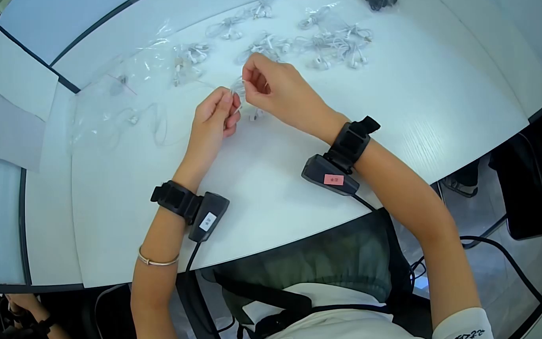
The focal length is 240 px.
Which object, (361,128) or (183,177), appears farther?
(183,177)

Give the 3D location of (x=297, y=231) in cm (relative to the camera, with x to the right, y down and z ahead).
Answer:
(3.5, 8.2, 31.7)

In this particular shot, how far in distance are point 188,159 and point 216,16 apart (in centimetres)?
34.0

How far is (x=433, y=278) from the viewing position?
22.2 centimetres

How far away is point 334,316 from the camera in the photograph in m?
0.299

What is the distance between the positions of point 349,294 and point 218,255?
222 mm

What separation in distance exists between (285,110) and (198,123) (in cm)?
10.9

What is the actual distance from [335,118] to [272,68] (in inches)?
3.74

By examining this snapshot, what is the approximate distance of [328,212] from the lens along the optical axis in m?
0.318

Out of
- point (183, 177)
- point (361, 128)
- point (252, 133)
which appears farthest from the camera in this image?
point (252, 133)

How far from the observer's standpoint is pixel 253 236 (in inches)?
12.53

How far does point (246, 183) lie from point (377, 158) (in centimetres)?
17.6

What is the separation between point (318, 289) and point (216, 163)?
0.257m

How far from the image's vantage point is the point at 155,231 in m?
0.283

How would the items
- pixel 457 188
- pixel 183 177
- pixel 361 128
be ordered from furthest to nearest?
1. pixel 457 188
2. pixel 183 177
3. pixel 361 128

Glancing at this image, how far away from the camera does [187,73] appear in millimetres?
398

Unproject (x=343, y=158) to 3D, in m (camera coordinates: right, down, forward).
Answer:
(0.086, -0.013, 0.279)

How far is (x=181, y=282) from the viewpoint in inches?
14.86

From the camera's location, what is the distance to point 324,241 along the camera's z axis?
419 millimetres

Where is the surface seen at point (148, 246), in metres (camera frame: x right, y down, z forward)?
(-0.158, 0.100, 0.275)

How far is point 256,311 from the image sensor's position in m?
0.381
